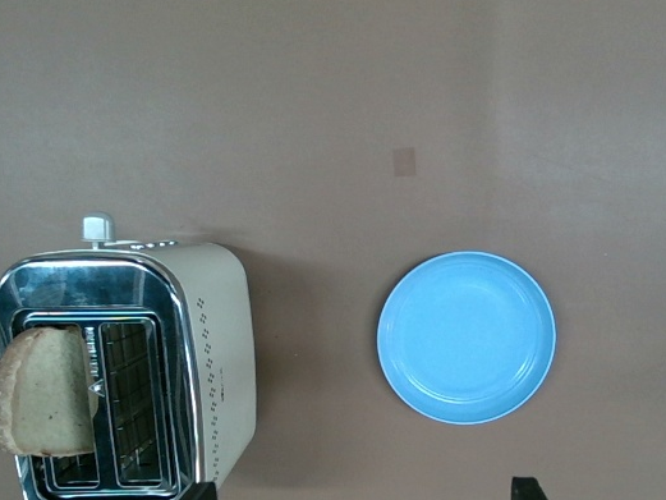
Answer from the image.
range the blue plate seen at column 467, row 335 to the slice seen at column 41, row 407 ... 400 mm
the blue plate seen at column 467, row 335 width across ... 200 mm
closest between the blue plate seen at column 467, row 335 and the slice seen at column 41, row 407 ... The slice
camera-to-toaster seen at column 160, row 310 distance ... 381 mm
